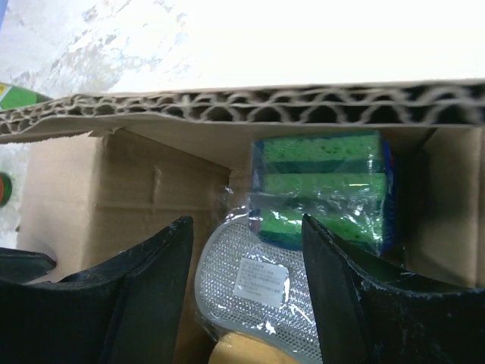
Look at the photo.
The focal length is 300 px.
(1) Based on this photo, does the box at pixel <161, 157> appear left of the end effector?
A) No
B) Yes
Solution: B)
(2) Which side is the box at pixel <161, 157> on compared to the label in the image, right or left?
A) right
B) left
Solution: B)
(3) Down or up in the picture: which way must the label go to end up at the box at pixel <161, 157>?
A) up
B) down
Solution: A)
